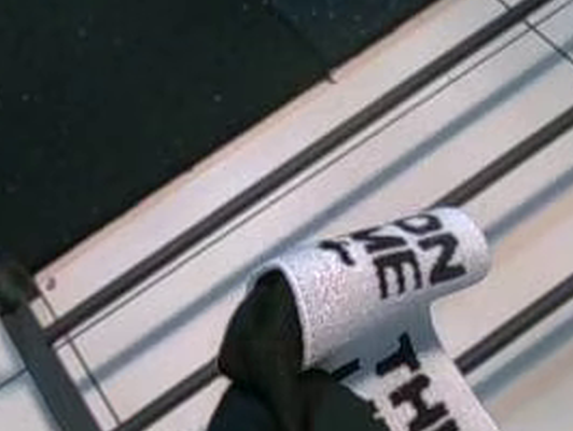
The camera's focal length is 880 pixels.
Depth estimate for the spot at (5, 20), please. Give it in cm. About 96.8 cm.
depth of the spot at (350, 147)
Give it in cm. 83.6 cm from the camera.
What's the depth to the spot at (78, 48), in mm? 933 mm from the camera.
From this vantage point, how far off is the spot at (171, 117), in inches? Depth: 34.4 in.
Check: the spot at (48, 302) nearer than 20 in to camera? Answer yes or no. No
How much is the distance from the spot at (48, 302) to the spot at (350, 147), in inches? Roughly 12.5 in in a straight line.
